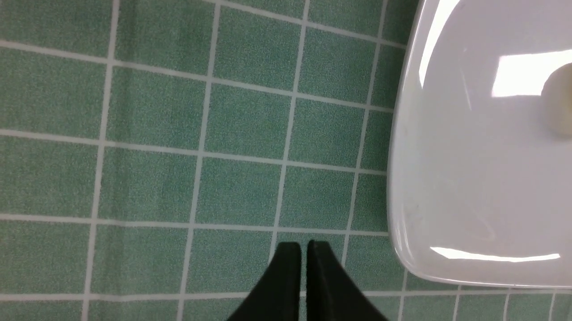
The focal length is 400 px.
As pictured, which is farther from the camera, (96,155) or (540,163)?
(540,163)

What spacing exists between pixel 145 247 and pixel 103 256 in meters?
0.021

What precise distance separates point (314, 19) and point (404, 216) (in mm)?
133

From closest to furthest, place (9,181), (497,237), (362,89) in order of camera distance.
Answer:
1. (9,181)
2. (362,89)
3. (497,237)

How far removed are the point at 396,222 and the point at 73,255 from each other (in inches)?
7.15

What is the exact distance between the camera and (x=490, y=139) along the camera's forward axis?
280mm

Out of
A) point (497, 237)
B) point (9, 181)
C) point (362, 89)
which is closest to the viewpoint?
point (9, 181)

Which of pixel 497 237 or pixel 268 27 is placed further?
pixel 497 237

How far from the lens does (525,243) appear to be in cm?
30.2

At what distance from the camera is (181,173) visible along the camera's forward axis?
0.218 meters

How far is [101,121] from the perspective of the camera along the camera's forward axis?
201 millimetres

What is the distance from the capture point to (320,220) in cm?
25.2

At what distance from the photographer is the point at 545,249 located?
310 mm

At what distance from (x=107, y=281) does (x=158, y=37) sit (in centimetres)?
13.0

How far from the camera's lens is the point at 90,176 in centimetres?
20.3

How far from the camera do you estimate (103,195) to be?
0.679 feet

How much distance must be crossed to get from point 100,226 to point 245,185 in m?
0.078

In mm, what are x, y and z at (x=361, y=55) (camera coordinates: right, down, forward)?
(44, -66, 243)

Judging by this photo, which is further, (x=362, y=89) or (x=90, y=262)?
(x=362, y=89)

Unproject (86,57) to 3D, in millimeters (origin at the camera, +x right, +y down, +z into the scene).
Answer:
(-97, -52, 194)

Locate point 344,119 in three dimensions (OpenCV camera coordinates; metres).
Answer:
(0.034, -0.028, 0.246)

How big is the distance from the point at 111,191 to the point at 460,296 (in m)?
0.248

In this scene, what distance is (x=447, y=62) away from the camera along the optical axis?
25.8 cm
